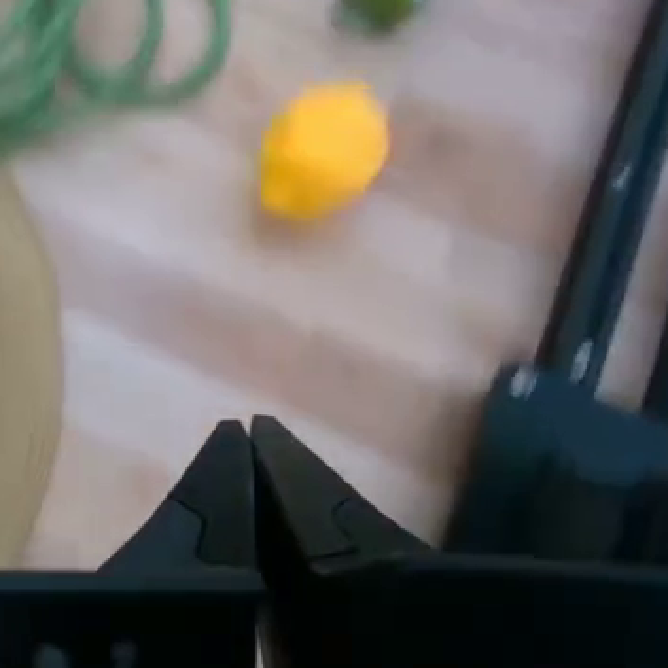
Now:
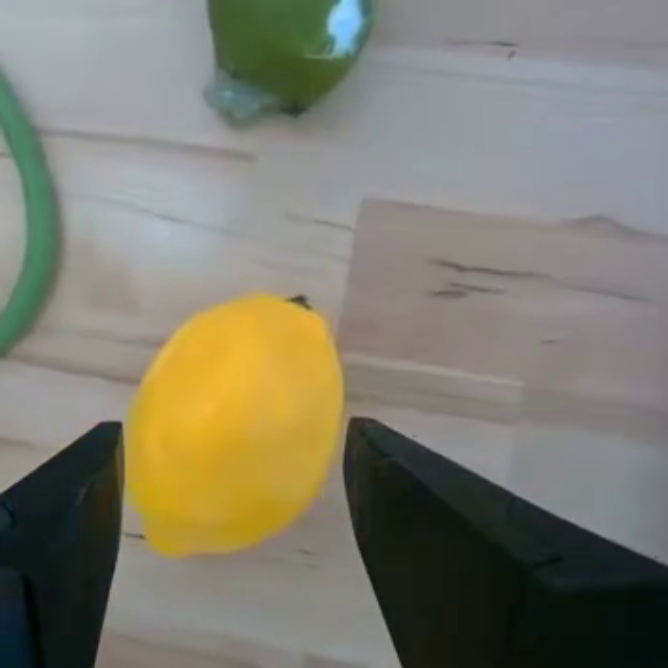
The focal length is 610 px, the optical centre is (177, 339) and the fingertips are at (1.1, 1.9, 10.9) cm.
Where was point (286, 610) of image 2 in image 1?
[309, 292]
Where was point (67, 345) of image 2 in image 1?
[212, 111]
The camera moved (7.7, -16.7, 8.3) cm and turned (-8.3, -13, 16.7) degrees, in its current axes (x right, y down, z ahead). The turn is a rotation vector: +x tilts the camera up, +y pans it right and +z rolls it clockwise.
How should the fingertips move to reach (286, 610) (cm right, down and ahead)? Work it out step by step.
Match in image 1: (309, 292)
Lens distortion: small
Corrected for the turn = (309, 292) rotated by (8.3, 13, -16.7) degrees = (433, 133)
Disparity in y = 133 - 610 = -477 px
Pixels from centre = 133 - 339 = -206 px
Depth = (focal length * move down - pixels from centre * move ahead) / disparity = (610 * (-16.7) - (-206) * 8.3) / (-477) = (-10187 - (-1709.8)) / (-477) = -8477.2 / (-477) = 17.8 cm
Right of the camera = (x - centre x) * depth / focal length = (286 - 177) * 17.8 / 610 = 3.2 cm
Down from the camera = (y - centre y) * depth / focal length = (610 - 339) * 17.8 / 610 = 7.9 cm
From the fingertips = (right, down, depth) - fingertips = (3.2, 7.9, 17.8) - (1.1, 1.9, 10.9) = (2.1, 6.0, 6.9) cm
Between the fingers? no
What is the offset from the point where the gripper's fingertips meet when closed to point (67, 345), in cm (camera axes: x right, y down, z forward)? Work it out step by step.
Match in image 1: (212, 111)
Lens distortion: small
Corrected for the turn = (212, 111) rotated by (8.3, 13, -16.7) degrees = (272, -25)
Disparity in y = -25 - 345 = -370 px
Pixels from centre = -25 - 339 = -364 px
Depth = (focal length * move down - pixels from centre * move ahead) / disparity = (610 * (-16.7) - (-364) * 8.3) / (-370) = (-10187 - (-3021.2)) / (-370) = -7165.8 / (-370) = 19.4 cm
Right of the camera = (x - centre x) * depth / focal length = (67 - 177) * 19.4 / 610 = -3.5 cm
Down from the camera = (y - centre y) * depth / focal length = (345 - 339) * 19.4 / 610 = 0.2 cm
From the fingertips = (right, down, depth) - fingertips = (-3.5, 0.2, 19.4) - (1.1, 1.9, 10.9) = (-4.6, -1.7, 8.5) cm
Between the fingers? no
